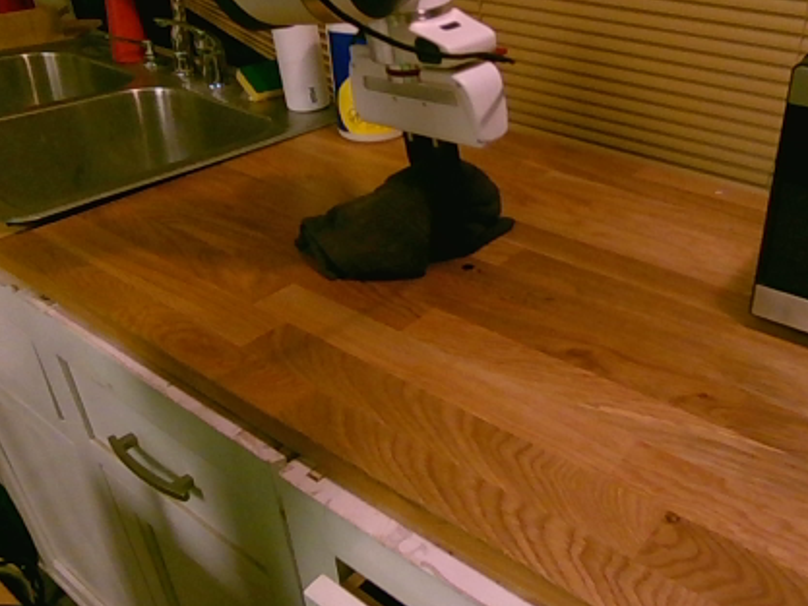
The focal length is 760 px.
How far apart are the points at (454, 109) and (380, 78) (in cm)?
11.0
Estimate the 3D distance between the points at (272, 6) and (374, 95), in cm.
17.5
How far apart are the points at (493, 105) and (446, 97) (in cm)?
4.9
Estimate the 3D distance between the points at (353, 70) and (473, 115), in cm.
18.0
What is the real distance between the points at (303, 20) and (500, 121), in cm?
19.1
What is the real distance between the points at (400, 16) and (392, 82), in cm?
9.0
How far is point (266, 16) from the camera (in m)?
0.64
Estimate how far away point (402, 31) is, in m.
0.69
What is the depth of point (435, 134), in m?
0.75
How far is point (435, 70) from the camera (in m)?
0.69
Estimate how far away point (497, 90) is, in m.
0.70
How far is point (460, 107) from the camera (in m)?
0.70
